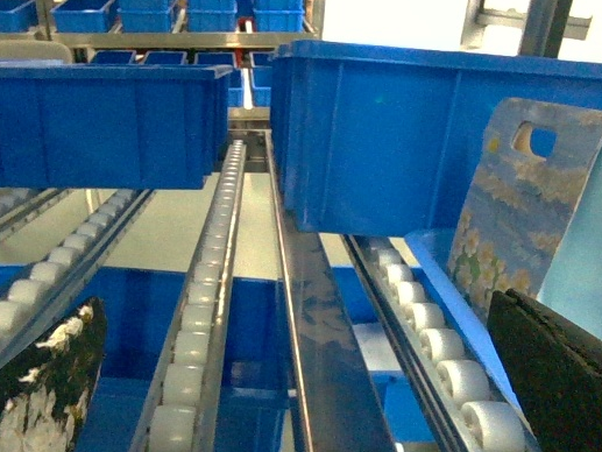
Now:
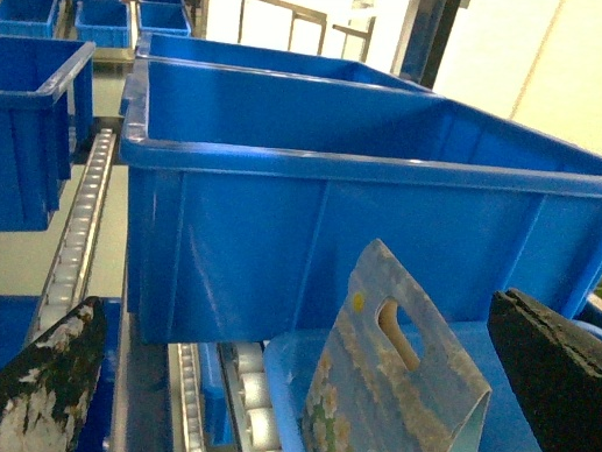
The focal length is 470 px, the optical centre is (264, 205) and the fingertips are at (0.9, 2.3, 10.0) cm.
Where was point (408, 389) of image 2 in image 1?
[545, 171]
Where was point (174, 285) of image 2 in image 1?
[327, 173]
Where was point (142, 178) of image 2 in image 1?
[307, 69]
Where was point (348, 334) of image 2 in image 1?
[486, 179]
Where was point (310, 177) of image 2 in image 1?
[443, 67]
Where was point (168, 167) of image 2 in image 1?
[328, 56]
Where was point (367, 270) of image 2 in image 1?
[499, 118]
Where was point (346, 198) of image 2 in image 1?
[474, 91]
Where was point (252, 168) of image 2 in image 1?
[394, 57]
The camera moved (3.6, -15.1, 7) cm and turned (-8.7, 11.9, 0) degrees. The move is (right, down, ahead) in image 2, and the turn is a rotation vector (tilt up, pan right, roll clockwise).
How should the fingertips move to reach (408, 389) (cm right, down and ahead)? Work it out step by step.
Same point in image 1: (545, 171)
Lens distortion: small
Corrected for the turn = (545, 171) rotated by (8.7, -11.9, 0) degrees = (430, 104)
Shift in y = 104 - 389 = -285 px
Pixels from centre = 104 - 205 = -101 px
Depth = (focal length * move down - pixels from centre * move ahead) / shift = (470 * (-15.1) - (-101) * 7) / (-285) = (-7097 - (-707)) / (-285) = -6390 / (-285) = 22.4 cm
Right of the camera = (x - centre x) * depth / focal length = (408 - 264) * 22.4 / 470 = 6.9 cm
Down from the camera = (y - centre y) * depth / focal length = (389 - 205) * 22.4 / 470 = 8.8 cm
Offset = (right, down, depth) - fingertips = (6.9, 8.8, 22.4) - (0.9, 2.3, 10.0) = (6.0, 6.5, 12.4) cm
Would closing now pinch that exact spot? no
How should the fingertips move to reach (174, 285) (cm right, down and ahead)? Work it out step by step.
Same point in image 1: (327, 173)
Lens distortion: small
Corrected for the turn = (327, 173) rotated by (8.7, -11.9, 0) degrees = (229, 100)
Shift in y = 100 - 285 = -185 px
Pixels from centre = 100 - 205 = -105 px
Depth = (focal length * move down - pixels from centre * move ahead) / shift = (470 * (-15.1) - (-105) * 7) / (-185) = (-7097 - (-735)) / (-185) = -6362 / (-185) = 34.4 cm
Right of the camera = (x - centre x) * depth / focal length = (174 - 264) * 34.4 / 470 = -6.6 cm
Down from the camera = (y - centre y) * depth / focal length = (285 - 205) * 34.4 / 470 = 5.9 cm
Offset = (right, down, depth) - fingertips = (-6.6, 5.9, 34.4) - (0.9, 2.3, 10.0) = (-7.5, 3.6, 24.4) cm
Would closing now pinch that exact spot? no
